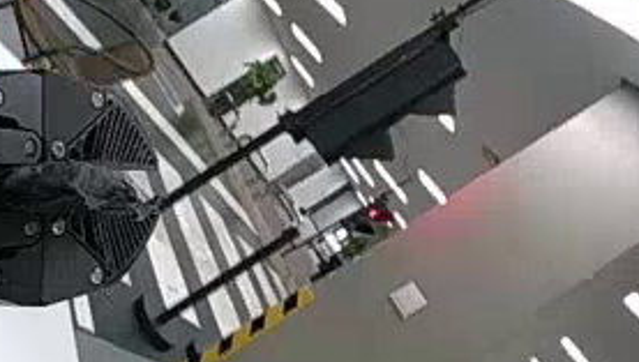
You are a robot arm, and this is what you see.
From the camera's viewpoint, the farther of the spot at pixel [181, 72] and the spot at pixel [540, 181] is the spot at pixel [181, 72].
Along the camera's viewing axis, the spot at pixel [464, 240] is 2.4m out.
Measured from the camera, the spot at pixel [418, 141] is 6.7m away.
Going straight from the spot at pixel [637, 109] to the spot at pixel [418, 141] covers 4.3m.
The camera is separated from the spot at pixel [637, 109] by 2.4m.
Relative to the spot at pixel [231, 264], the spot at pixel [296, 254] is further back by 3.6m.
From the spot at pixel [181, 72] to the spot at pixel [296, 254] it is 3.9m.
The distance of the spot at pixel [540, 181] from the spot at pixel [464, 240] is about 0.5m.
